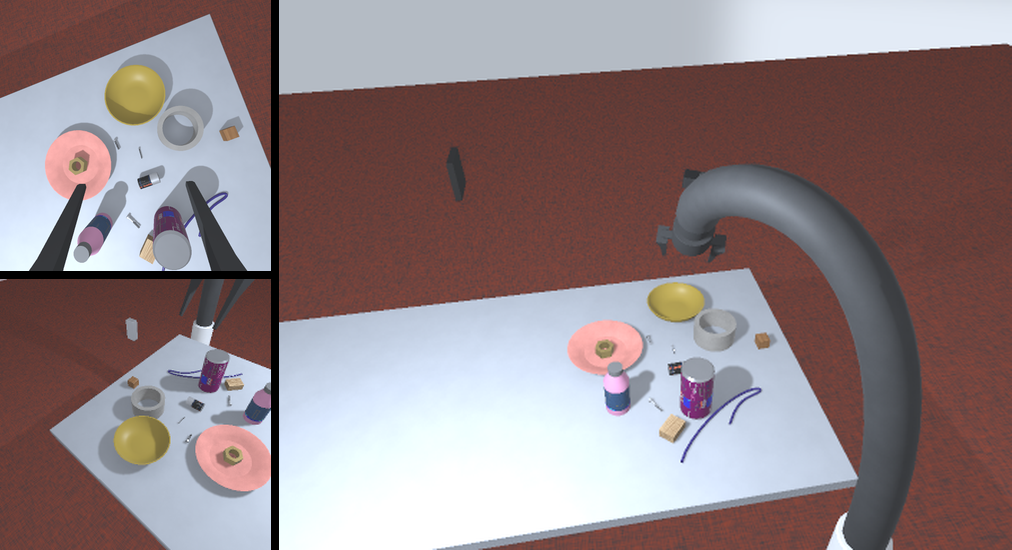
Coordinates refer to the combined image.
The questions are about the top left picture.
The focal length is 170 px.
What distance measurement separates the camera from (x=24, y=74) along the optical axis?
128.5cm

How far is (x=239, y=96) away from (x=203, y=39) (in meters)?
0.165

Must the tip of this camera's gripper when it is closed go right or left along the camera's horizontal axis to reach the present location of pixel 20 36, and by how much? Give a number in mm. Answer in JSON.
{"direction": "left", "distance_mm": 900}

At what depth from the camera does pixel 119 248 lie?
1.367 ft

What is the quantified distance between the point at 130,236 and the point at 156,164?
0.189 m

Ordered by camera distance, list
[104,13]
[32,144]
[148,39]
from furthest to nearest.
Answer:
1. [104,13]
2. [32,144]
3. [148,39]

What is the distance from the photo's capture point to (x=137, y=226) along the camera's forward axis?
0.407 metres

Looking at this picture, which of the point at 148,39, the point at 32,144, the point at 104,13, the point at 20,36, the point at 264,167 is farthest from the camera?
the point at 20,36

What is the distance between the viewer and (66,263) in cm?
43.3

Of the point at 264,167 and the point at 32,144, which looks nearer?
the point at 264,167

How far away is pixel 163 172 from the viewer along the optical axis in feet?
1.349

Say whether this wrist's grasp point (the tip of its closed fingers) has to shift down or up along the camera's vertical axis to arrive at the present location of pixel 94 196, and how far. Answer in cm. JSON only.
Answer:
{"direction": "down", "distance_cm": 11.6}

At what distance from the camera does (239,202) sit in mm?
386

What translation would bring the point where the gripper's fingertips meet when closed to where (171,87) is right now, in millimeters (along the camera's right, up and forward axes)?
(89, 163, 277)

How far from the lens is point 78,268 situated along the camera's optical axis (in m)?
0.428

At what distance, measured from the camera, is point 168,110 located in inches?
14.54

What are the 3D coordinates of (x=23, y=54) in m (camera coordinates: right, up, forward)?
(-0.862, 0.626, 1.294)

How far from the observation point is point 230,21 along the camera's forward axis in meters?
1.103

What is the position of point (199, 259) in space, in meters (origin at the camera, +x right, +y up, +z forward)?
(0.150, -0.289, 0.391)

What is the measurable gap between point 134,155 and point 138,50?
27.3cm

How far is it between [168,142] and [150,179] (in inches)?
3.82

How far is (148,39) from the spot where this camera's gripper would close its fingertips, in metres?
0.412

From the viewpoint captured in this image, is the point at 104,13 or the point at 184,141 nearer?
the point at 184,141

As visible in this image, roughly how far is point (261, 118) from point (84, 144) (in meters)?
1.115

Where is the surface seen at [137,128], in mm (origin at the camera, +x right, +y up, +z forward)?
(4, 18, 425)

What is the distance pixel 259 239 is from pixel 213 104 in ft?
1.059

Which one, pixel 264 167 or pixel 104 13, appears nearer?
pixel 264 167
